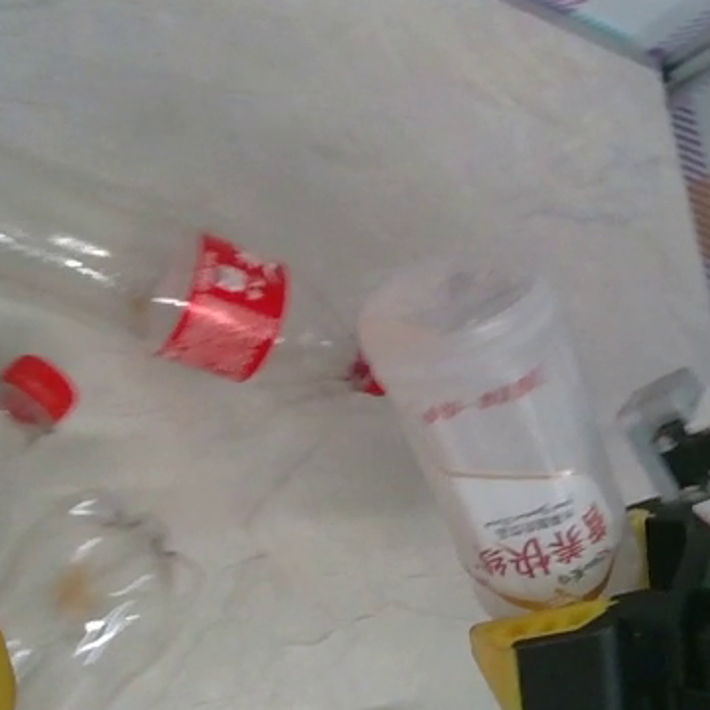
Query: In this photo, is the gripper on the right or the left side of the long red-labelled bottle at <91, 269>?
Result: Right
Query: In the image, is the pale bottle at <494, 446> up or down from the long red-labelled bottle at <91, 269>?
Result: Down
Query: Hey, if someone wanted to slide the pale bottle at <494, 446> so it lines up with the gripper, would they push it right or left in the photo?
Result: Left
